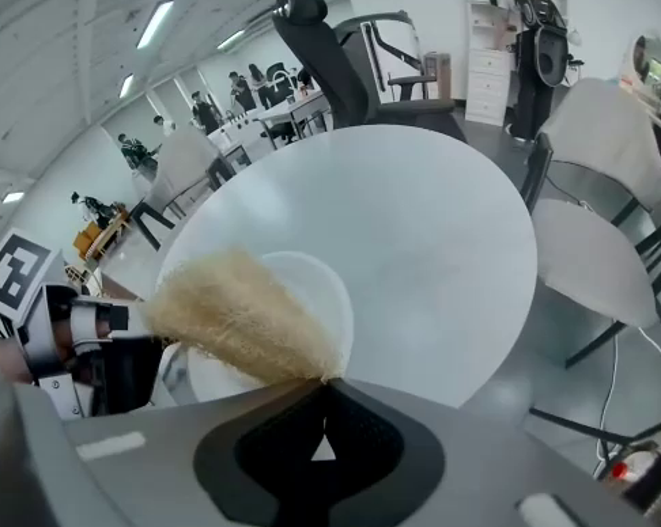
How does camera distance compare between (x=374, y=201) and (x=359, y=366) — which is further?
(x=374, y=201)

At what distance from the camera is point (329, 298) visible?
0.159 m

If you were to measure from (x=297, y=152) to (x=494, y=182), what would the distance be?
334 mm

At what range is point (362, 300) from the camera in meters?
0.154

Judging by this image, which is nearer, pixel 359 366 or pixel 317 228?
pixel 359 366

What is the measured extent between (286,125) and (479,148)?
2.199 meters

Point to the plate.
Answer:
(321,294)

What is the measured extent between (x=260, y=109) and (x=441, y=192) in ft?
17.143

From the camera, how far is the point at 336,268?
0.585 ft

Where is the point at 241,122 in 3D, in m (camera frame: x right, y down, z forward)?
(-1.824, -2.955, 3.683)

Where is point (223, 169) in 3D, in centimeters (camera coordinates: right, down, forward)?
(-42.7, -38.7, 74.6)

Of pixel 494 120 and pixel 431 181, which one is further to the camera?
pixel 494 120

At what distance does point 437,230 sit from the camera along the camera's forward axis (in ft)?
0.571

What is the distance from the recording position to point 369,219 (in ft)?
0.684

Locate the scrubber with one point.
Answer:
(238, 319)

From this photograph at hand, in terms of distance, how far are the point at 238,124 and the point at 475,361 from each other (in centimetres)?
504.0

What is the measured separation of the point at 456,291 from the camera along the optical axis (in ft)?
0.446

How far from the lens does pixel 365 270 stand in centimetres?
17.0

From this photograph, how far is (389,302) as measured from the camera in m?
0.147
